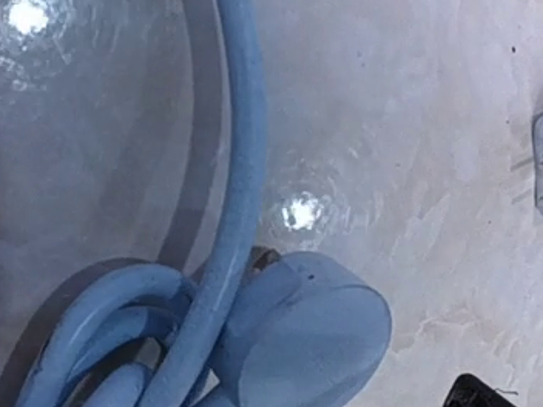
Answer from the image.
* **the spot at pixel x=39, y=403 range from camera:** 0.10 m
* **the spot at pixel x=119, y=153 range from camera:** 0.11 m
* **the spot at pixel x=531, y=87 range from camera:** 0.19 m
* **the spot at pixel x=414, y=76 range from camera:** 0.15 m
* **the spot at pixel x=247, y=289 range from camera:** 0.11 m
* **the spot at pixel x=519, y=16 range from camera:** 0.18 m
